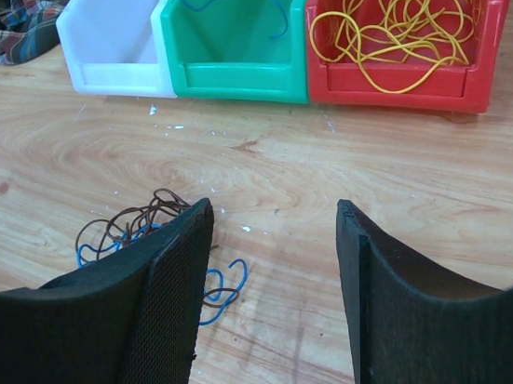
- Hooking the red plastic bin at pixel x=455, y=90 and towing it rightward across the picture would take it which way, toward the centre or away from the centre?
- away from the centre
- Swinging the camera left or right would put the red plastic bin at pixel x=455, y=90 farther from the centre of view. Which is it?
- left
